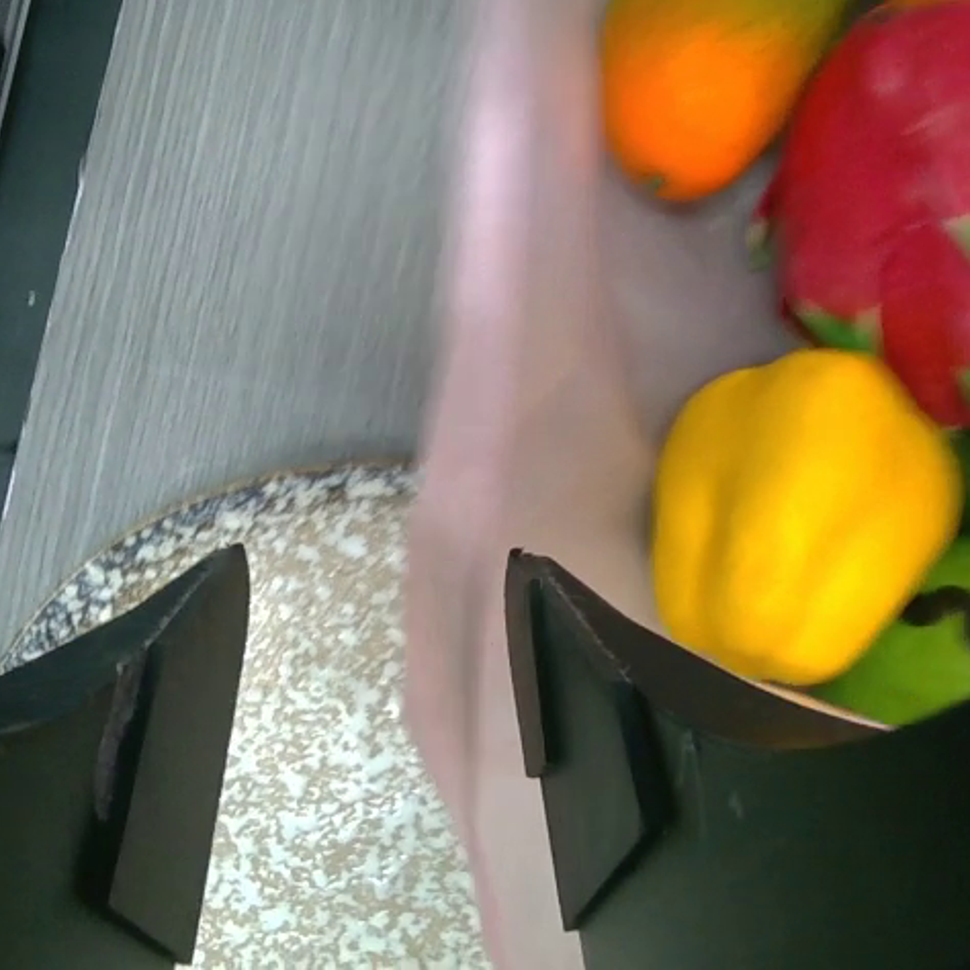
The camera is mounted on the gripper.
Q: Would the hand remain short of the bag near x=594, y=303 following a 93 millimetres forward move along its axis? (yes/no)
A: yes
Q: Is the fingertip distance to the red dragon fruit shorter than 100 millimetres? (yes/no)
A: no
Q: Relative to my fingertips, how far to the side is the green apple near x=946, y=637?
A: 146 millimetres right
Q: How far does the camera sit from the green apple near x=946, y=637?
A: 206 millimetres
